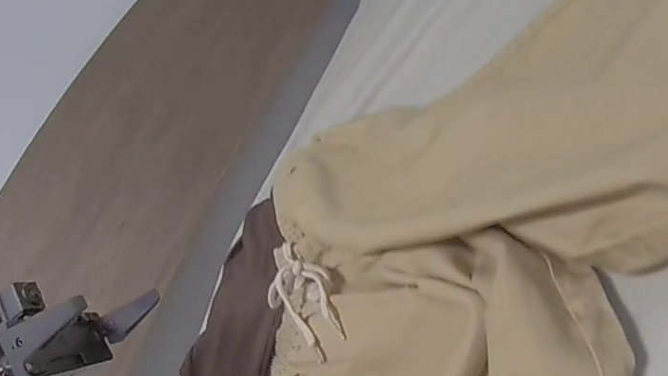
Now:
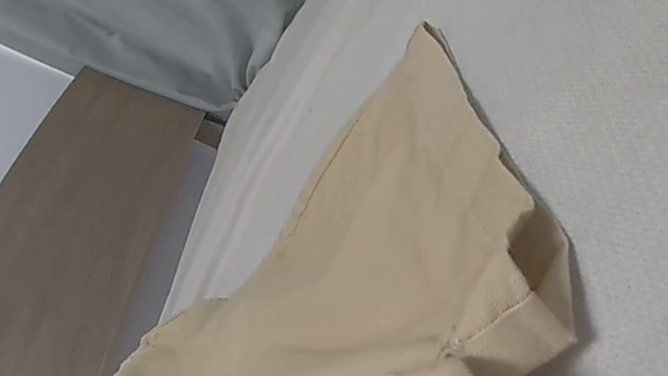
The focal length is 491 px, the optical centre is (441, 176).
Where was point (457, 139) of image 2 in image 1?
out of view
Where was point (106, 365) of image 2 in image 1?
[230, 169]
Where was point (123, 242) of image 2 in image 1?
[261, 61]
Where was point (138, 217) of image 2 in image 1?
[279, 40]
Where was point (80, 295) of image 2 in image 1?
[214, 102]
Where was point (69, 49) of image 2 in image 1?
out of view
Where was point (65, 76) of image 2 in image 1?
out of view
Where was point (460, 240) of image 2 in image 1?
out of view
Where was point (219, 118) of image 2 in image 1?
out of view
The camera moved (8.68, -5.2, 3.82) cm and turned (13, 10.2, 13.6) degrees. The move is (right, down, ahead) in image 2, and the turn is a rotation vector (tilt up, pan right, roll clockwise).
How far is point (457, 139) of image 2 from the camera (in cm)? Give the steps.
Same point in image 1: out of view, so can't triangulate
Depth ~ 18.2 cm
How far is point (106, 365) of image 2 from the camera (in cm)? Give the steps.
Same point in image 1: (230, 169)
Lens distortion: too large to triangulate
Depth ~ 85.9 cm
